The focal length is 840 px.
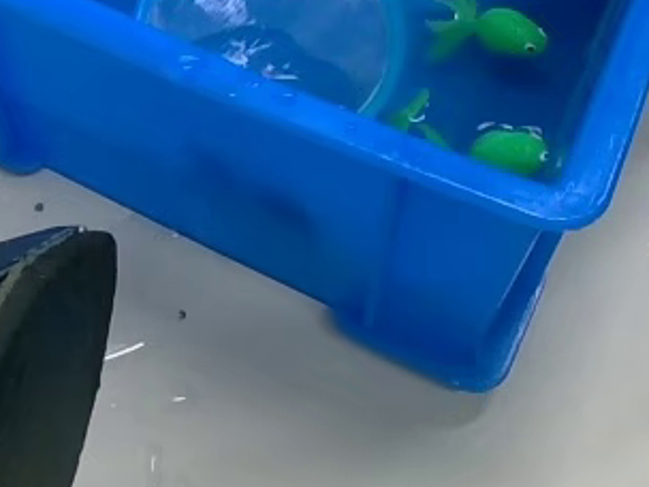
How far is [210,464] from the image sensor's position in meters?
0.208

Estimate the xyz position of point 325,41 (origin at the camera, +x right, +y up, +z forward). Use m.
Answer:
(0.000, 0.062, 0.254)

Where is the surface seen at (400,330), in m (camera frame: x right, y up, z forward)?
(0.019, -0.021, 0.208)

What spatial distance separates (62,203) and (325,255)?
8.8 cm

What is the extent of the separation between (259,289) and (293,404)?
3.5 centimetres

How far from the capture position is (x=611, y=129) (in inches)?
6.41

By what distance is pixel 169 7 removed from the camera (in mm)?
261

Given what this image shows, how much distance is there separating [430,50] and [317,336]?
0.320 ft

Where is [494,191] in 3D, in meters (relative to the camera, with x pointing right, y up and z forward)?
(0.030, 0.010, 0.149)

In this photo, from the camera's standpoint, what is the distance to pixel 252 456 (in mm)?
209

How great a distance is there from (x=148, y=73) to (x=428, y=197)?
0.064 meters

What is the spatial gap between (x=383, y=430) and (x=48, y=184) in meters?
0.119

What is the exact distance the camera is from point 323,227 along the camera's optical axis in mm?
189

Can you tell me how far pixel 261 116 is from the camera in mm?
158

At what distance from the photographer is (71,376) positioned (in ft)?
0.275

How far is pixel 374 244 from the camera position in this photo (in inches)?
7.23

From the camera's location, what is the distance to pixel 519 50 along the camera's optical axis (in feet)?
0.842

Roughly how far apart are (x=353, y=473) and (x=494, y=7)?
0.514 feet
